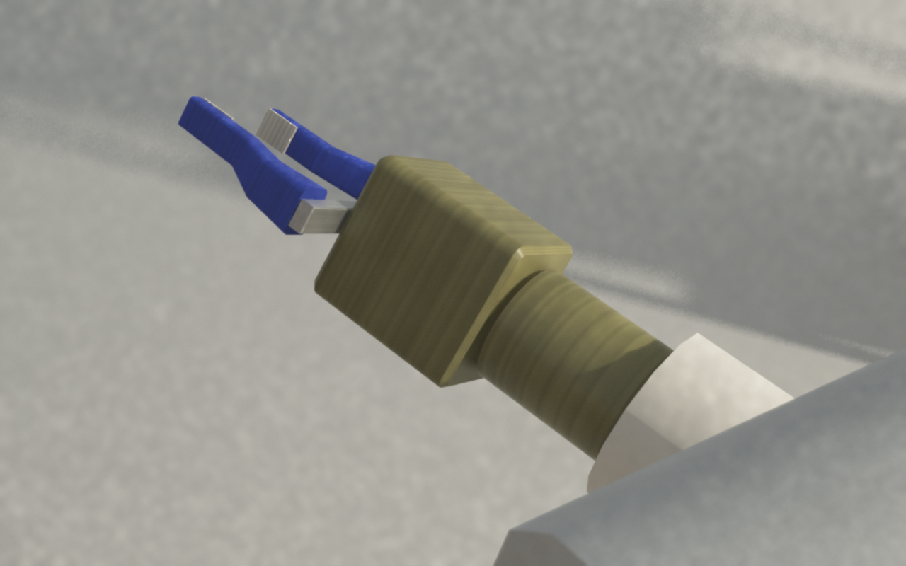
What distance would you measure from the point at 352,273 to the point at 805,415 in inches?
9.12

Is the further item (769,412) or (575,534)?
(769,412)

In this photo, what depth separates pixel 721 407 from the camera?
36.5 cm

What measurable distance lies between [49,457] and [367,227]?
0.41m

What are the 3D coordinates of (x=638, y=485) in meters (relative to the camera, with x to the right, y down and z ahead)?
(0.030, 0.032, 0.200)

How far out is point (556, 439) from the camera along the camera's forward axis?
0.76 meters

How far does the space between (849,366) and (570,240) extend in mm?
208

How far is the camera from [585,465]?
2.463 ft

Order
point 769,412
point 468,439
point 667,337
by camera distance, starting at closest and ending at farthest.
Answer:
point 769,412 → point 468,439 → point 667,337

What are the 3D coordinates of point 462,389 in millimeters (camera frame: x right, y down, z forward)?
(6, 67, 790)

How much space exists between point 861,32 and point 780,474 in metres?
0.97

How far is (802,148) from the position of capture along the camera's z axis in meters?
0.97

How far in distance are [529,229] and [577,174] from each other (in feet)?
1.74

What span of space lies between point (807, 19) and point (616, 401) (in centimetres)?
80.6

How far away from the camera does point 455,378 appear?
0.41m

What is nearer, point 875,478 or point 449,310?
point 875,478

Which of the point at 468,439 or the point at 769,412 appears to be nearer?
the point at 769,412

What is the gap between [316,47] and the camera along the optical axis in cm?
105.0

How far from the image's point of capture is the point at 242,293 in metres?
0.85

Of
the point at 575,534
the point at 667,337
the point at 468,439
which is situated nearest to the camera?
the point at 575,534

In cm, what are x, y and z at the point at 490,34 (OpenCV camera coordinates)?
(3.2, -21.3, 106.9)

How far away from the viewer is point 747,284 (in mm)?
862

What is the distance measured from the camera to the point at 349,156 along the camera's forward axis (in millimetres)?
476
